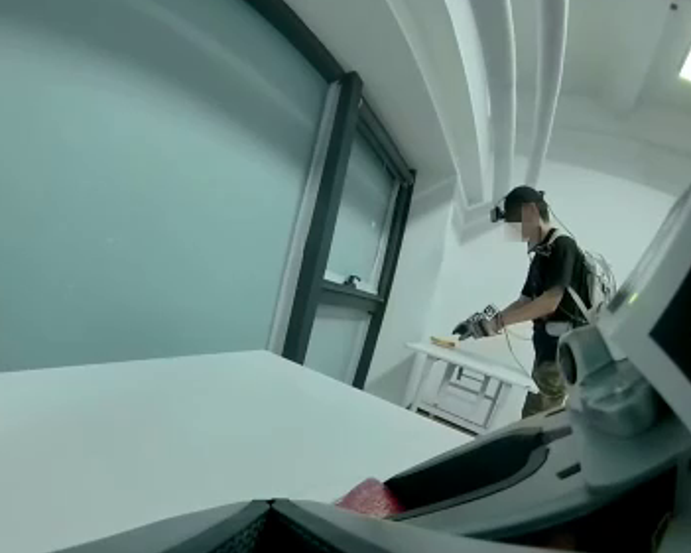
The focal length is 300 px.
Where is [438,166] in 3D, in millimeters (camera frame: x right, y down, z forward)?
(559, -666, 1864)

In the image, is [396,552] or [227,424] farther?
[227,424]

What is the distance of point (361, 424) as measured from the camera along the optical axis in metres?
0.337

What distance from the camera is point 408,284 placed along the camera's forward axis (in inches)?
76.90

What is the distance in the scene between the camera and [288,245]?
114.4 centimetres

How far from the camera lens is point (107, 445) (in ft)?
0.466

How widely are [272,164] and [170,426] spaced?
0.945m

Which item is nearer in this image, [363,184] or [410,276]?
[363,184]

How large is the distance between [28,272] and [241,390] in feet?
1.681

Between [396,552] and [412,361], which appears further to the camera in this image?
[412,361]

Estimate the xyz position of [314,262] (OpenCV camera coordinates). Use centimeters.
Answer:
(-11.8, -5.4, 116.2)

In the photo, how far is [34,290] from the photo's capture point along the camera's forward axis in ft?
1.302

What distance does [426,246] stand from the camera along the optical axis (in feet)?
6.376

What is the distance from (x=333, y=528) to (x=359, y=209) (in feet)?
5.297

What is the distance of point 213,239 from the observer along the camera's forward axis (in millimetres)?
820

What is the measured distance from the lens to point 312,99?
1.124 metres

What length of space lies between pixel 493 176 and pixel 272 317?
199.9 cm

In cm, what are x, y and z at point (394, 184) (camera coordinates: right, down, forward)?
(31.4, -58.2, 196.7)

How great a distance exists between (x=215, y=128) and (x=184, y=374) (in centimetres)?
72.2

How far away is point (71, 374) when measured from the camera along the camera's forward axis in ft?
0.692

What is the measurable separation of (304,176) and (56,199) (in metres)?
0.853

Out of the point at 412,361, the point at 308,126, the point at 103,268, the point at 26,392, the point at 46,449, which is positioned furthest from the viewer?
the point at 412,361

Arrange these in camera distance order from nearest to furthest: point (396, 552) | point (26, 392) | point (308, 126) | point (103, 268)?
point (396, 552)
point (26, 392)
point (103, 268)
point (308, 126)
